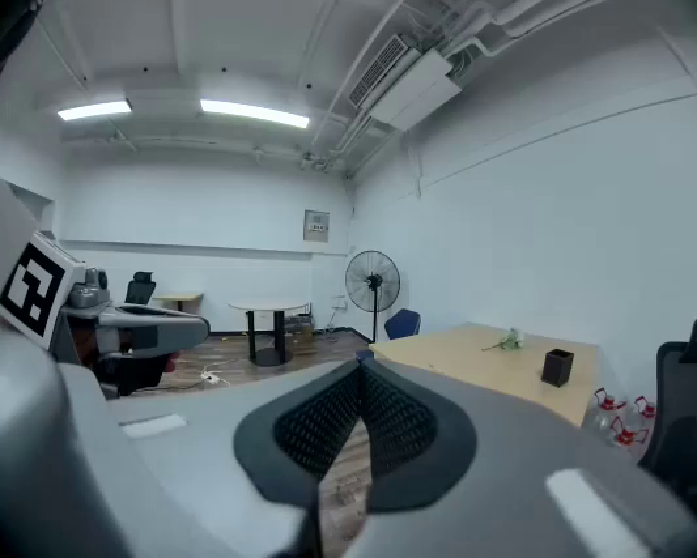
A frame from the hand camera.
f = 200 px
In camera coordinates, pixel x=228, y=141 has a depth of 2.4 m.
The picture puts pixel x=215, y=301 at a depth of 3.0 m.
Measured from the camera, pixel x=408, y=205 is 2.3 m away.
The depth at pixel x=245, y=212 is 3.0 m.
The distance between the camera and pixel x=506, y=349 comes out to 0.9 m.
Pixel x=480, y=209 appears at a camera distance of 1.4 m.
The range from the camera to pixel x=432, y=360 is 0.9 m.
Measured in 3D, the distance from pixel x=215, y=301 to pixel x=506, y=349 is 3.7 m.
